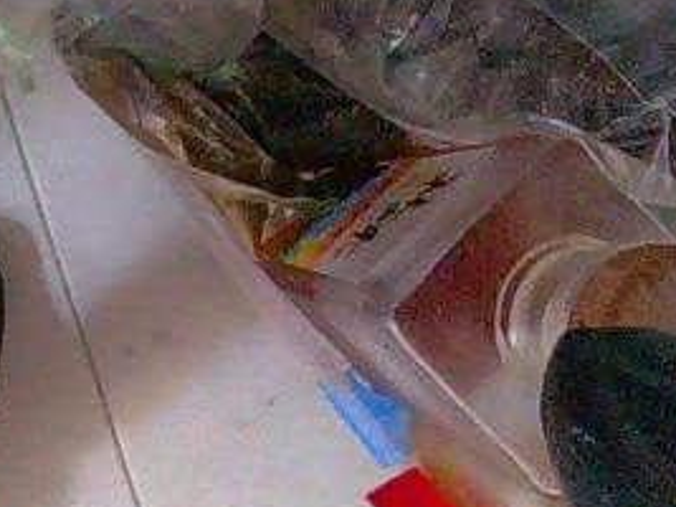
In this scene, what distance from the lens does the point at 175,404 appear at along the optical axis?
57.6 centimetres

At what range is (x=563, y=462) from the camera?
0.11 meters

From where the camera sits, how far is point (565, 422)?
104mm

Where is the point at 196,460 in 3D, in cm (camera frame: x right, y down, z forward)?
(-8.1, 11.7, 57.9)

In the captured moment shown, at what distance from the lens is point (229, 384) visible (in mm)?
584

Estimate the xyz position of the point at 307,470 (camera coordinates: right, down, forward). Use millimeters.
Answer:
(-19, 124, 595)

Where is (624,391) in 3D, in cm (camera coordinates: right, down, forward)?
(2.4, 1.2, 9.3)

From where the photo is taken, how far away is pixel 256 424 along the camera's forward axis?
588mm

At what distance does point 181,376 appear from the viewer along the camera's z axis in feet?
1.89

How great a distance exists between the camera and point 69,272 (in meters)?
0.56

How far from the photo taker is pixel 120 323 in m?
0.57

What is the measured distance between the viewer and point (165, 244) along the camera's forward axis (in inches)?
22.64
